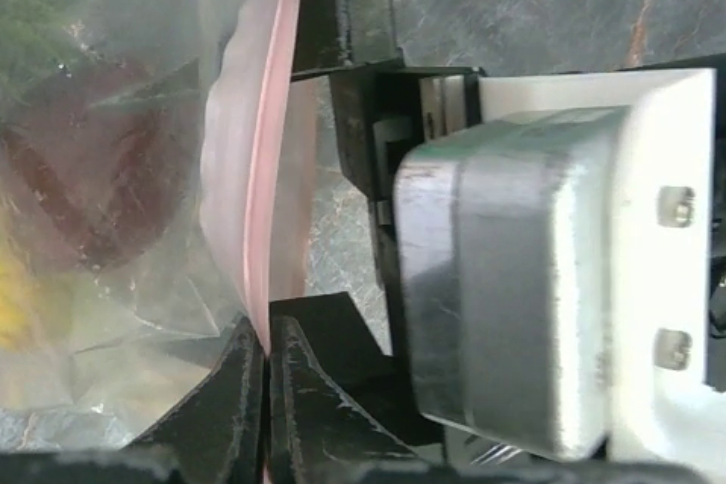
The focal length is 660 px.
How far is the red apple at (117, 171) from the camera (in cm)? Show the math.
Real size ≈ 8.5 cm
Opposite edges: (77, 66), (147, 247)
Size in pixels = √((147 − 77)² + (247 − 66)²) = 194 px
Distance from the camera = focal length × real size / size in pixels = 660 × 8.5 / 194 = 28.9 cm
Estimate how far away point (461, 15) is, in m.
0.313
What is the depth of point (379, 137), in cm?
17.7
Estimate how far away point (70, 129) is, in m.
0.286
